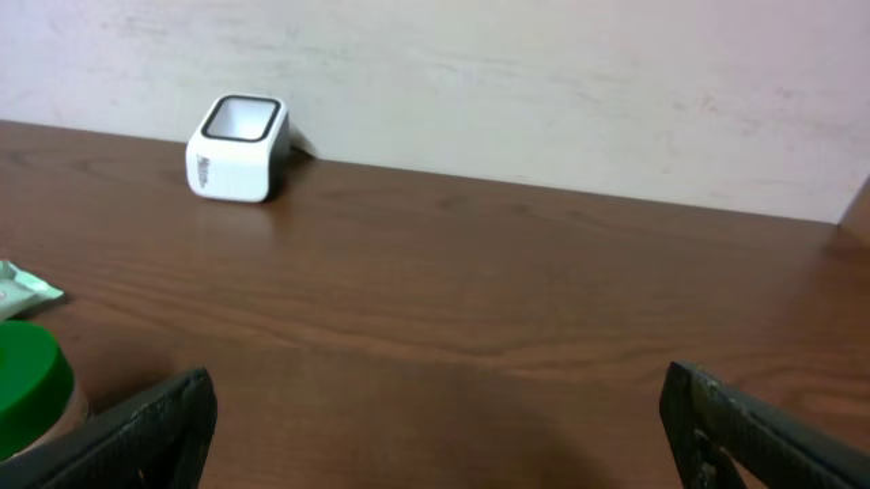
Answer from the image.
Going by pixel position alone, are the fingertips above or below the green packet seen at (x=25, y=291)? In the image, the fingertips are below the green packet seen at (x=25, y=291).
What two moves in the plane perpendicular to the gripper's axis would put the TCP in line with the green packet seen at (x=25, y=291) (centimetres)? In the gripper's own frame, pointing the fingers straight at the green packet seen at (x=25, y=291) calls for a shift of 29.1 centimetres to the left and 9.0 centimetres down.
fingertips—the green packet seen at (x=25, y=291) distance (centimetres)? The fingertips are 36.2 centimetres from the green packet seen at (x=25, y=291).
